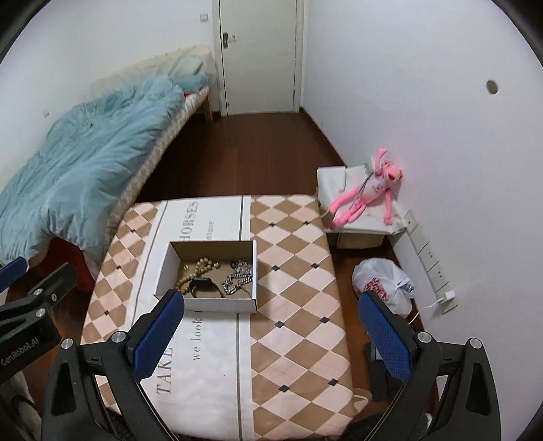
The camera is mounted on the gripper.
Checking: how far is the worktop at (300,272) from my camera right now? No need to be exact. ~426 mm
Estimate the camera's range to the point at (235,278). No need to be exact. ~415 mm
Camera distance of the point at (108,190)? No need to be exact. ~526 mm
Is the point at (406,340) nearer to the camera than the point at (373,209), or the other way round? the point at (406,340)
